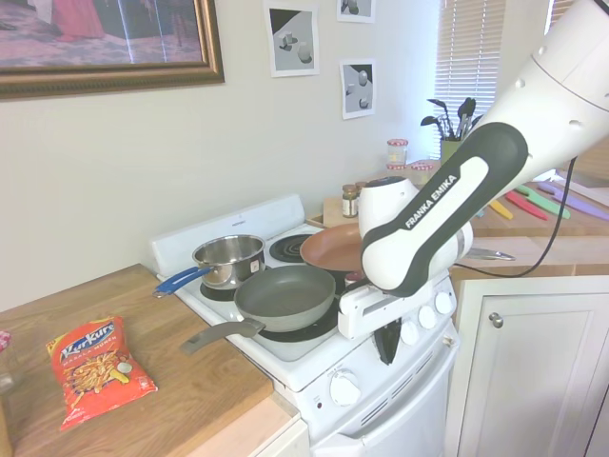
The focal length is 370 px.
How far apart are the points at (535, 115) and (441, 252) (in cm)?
19.0
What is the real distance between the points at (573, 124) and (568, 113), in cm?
1.1
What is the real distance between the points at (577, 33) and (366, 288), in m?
0.425
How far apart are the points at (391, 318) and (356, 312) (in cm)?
8.6
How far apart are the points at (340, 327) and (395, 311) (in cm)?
10.5
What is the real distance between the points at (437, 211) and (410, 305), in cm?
30.3
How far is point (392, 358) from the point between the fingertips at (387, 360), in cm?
1.5
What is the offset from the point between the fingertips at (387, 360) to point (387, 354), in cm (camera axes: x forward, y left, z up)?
-2.2, 0.5, 1.8
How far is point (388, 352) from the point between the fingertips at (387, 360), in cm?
3.1
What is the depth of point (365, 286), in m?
0.620
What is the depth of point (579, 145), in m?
0.356
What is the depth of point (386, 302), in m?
0.639
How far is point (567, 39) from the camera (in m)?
0.327
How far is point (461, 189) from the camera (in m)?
0.391
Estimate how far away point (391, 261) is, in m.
0.458
